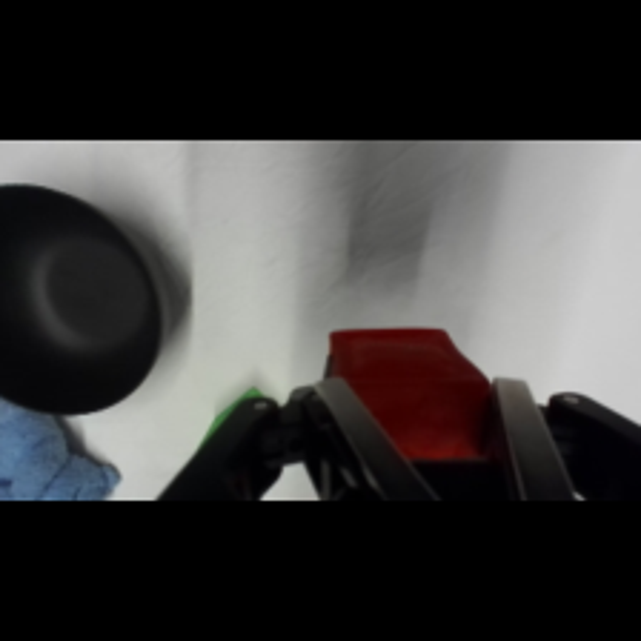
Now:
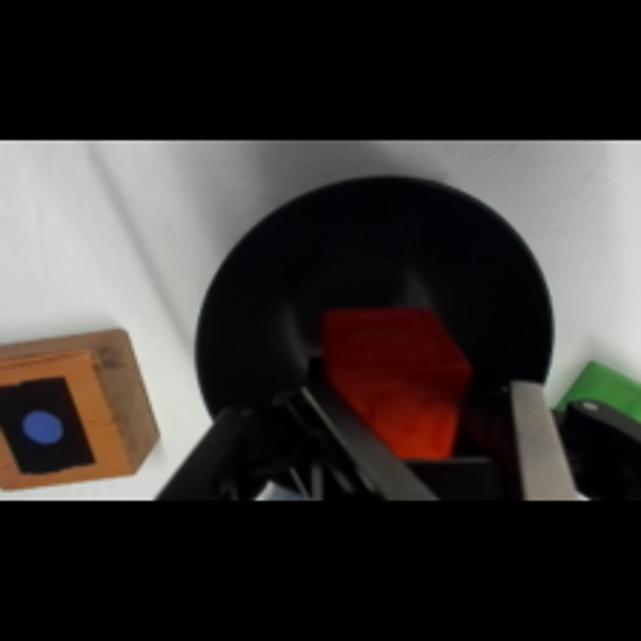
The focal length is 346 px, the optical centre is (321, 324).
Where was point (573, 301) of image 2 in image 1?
[248, 339]
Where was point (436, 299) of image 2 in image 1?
[152, 297]
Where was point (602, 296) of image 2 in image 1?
[267, 343]
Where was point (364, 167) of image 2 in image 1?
[129, 190]
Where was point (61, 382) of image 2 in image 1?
out of view
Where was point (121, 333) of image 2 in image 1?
out of view
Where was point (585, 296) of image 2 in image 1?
[256, 339]
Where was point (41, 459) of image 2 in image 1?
out of view
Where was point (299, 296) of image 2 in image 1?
[58, 254]
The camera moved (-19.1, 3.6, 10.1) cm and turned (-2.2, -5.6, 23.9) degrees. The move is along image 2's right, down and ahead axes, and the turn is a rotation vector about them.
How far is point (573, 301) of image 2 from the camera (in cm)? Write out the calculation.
Same point in image 1: (248, 339)
Lens distortion: small
Without the rotation = (248, 339) rotated by (2.2, 5.6, -23.9) degrees = (291, 347)
Parallax in x = 291 - 573 = -282 px
Pixels from centre = 291 - 321 = -30 px
Depth = (focal length * move right - pixels from centre * move ahead) / parallax = (346 * (-19.1) - (-30) * 10.1) / (-282) = (-6608.6 - (-303)) / (-282) = -6305.6 / (-282) = 22.4 cm
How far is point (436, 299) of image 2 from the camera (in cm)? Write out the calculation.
Same point in image 1: (152, 297)
Lens distortion: small
Without the rotation = (152, 297) rotated by (2.2, 5.6, -23.9) degrees = (192, 347)
Parallax in x = 192 - 436 = -244 px
Pixels from centre = 192 - 321 = -129 px
Depth = (focal length * move right - pixels from centre * move ahead) / parallax = (346 * (-19.1) - (-129) * 10.1) / (-244) = (-6608.6 - (-1302.9)) / (-244) = -5305.7 / (-244) = 21.7 cm
